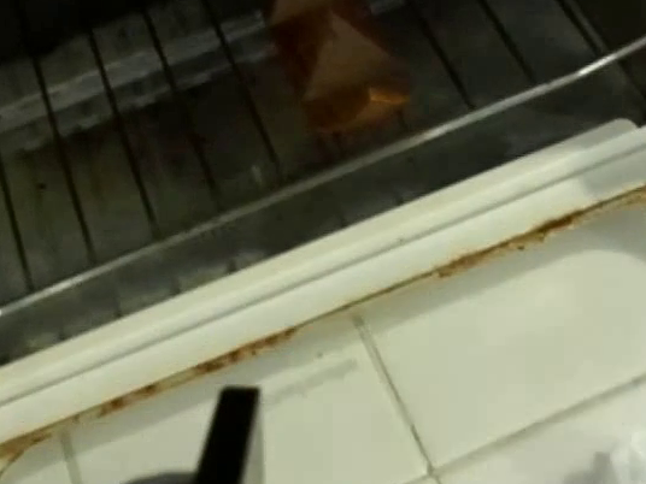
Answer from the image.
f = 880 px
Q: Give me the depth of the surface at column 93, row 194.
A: About 0.282 m.
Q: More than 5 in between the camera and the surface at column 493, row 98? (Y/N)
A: Y.
